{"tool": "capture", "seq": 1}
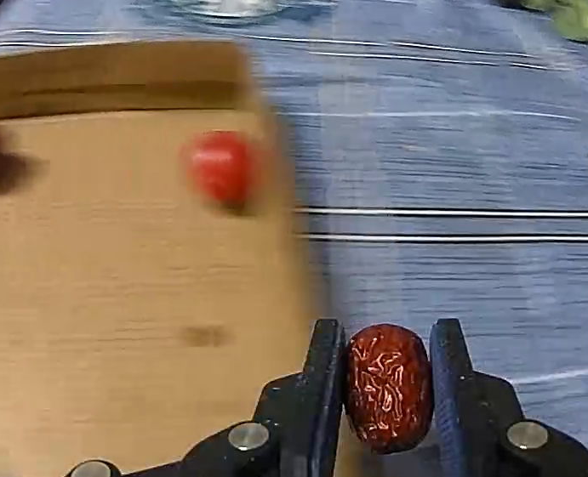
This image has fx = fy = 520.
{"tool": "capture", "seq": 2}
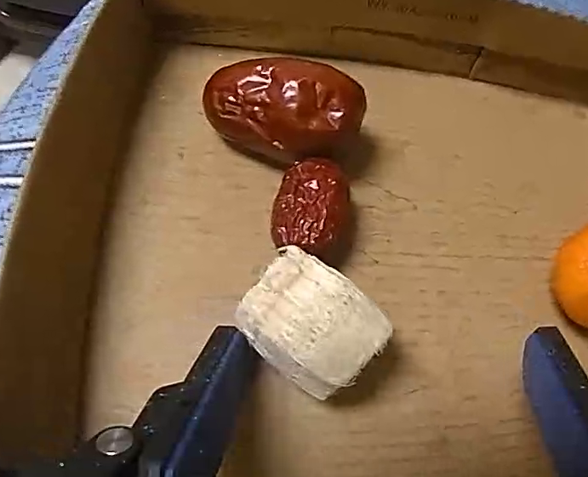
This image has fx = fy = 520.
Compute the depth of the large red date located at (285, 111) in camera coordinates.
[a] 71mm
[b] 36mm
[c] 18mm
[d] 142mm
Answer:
[d] 142mm
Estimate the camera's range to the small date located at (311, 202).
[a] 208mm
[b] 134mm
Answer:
[b] 134mm
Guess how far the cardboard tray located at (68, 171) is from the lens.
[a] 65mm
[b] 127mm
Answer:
[b] 127mm
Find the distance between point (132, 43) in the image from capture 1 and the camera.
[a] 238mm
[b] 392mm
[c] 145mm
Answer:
[a] 238mm
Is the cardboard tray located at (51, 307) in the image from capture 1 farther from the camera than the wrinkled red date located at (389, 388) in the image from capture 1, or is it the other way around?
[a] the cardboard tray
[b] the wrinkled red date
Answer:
[a] the cardboard tray
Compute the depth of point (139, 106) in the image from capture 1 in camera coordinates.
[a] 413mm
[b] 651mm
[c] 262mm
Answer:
[c] 262mm
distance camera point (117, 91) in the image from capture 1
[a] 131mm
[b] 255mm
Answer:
[b] 255mm
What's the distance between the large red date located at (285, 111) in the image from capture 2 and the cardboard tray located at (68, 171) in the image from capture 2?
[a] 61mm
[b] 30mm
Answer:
[a] 61mm
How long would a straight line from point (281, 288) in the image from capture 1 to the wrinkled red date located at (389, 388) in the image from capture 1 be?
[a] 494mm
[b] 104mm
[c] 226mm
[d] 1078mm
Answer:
[b] 104mm
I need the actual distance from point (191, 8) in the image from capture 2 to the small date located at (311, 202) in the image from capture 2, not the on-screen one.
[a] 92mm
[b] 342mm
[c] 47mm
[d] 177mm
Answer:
[a] 92mm
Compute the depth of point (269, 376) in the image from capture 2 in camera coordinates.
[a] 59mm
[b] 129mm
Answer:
[b] 129mm
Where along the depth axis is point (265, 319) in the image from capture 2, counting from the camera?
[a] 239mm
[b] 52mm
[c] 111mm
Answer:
[c] 111mm
